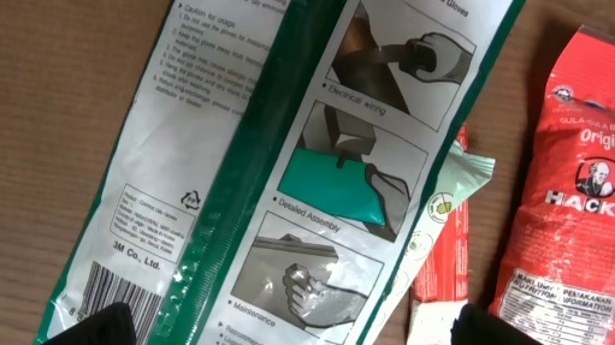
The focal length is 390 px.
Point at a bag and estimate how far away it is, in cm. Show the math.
Position in the image: (248, 267)
Endpoints: (136, 94), (413, 224)
Apparent span = √((413 − 136)² + (224 − 94)²) = 306 px
Actual span ≈ 12.6 cm
Depth = focal length × actual span / apparent span = 390 × 12.6 / 306 = 16.1 cm
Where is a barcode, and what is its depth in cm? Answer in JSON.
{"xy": [110, 290], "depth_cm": 16.3}
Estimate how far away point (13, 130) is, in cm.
17.5
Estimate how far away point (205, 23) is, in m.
0.153
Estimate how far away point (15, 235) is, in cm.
18.0
